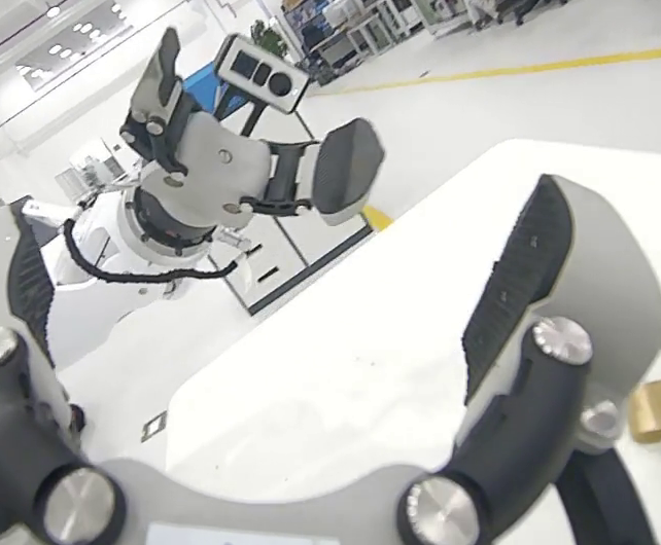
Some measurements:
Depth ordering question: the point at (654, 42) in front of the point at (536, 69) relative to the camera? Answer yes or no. yes
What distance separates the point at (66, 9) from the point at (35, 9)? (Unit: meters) around 0.4 m
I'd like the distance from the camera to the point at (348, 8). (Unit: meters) around 5.7 m
